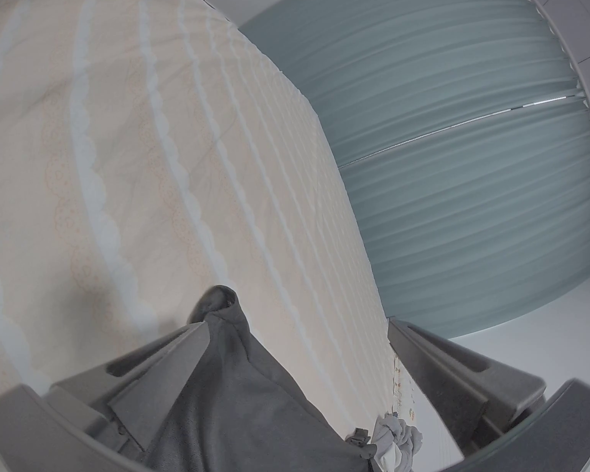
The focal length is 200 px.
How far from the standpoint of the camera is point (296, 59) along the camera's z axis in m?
1.216

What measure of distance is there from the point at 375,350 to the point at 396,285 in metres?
0.898

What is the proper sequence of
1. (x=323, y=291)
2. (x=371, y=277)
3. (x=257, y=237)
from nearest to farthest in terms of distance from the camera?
(x=257, y=237)
(x=323, y=291)
(x=371, y=277)

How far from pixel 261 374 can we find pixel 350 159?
54.09 inches

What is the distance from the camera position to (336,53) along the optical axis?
43.54 inches

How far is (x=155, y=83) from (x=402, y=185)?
4.589 feet

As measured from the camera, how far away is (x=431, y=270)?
130.6cm

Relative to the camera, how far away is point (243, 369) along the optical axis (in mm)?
154

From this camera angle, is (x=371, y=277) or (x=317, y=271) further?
(x=371, y=277)

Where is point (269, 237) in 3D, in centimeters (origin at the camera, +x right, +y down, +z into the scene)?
(-3.3, 0.2, 26.4)

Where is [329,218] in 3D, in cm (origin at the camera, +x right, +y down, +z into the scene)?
(10.2, -5.0, 57.9)

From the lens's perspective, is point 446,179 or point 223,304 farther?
point 446,179

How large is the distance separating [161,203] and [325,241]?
39.0 cm

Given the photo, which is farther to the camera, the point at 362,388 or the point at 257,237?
the point at 362,388

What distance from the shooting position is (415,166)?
1.153 metres

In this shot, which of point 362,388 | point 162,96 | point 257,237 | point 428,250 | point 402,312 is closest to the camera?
point 162,96

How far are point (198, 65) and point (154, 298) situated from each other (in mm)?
290

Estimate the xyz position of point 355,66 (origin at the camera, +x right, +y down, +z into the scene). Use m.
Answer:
(0.423, -1.189, 1.096)

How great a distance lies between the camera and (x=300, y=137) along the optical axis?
54.9 cm

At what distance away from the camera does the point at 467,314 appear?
1.282 m

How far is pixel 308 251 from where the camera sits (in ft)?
1.204

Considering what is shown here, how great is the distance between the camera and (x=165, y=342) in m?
0.068

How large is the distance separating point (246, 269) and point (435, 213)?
1421mm
